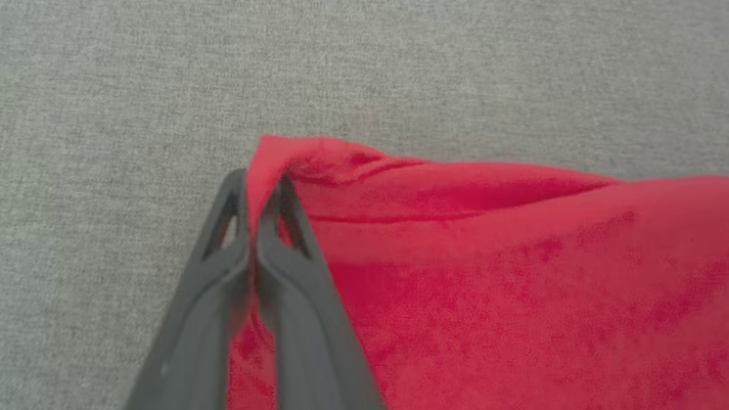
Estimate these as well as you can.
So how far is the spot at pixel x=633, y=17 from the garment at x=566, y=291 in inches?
4.7 inches.

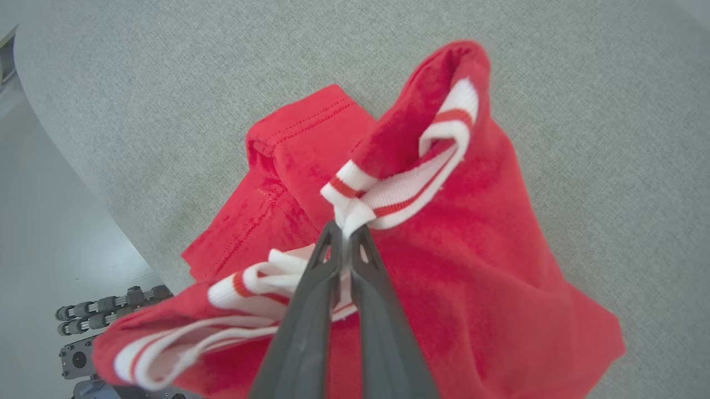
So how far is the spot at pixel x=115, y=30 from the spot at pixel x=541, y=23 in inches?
13.5 inches.

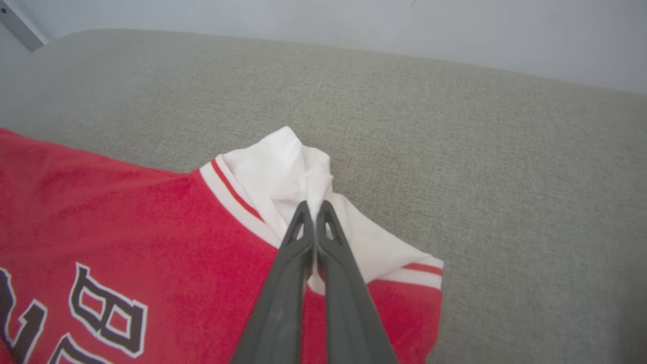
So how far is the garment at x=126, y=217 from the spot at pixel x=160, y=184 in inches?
1.2 inches.

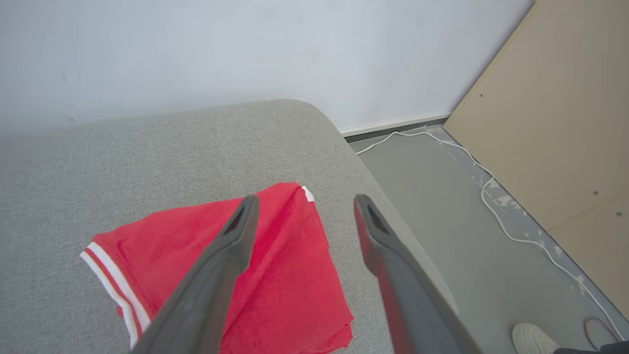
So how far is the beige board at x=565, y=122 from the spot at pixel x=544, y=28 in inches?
11.6 inches.

